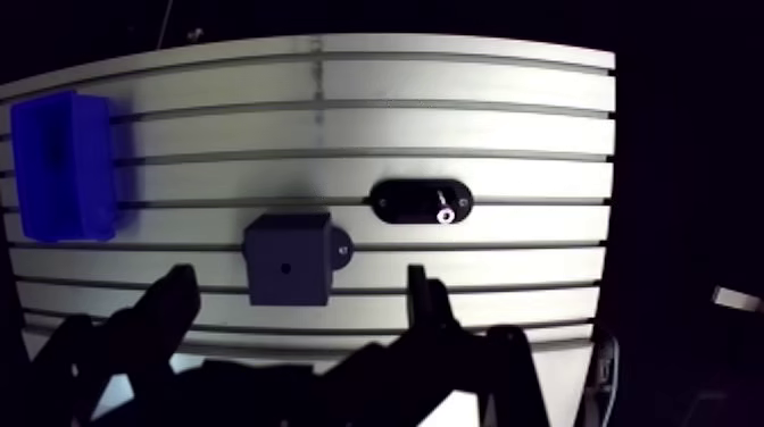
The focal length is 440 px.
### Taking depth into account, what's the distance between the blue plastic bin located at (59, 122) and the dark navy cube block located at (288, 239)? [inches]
~13.2 inches.

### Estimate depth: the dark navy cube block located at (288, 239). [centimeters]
~38.7 centimeters.

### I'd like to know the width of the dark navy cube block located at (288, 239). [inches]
~3.1 inches.

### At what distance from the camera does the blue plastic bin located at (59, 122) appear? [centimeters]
~41.5 centimeters.

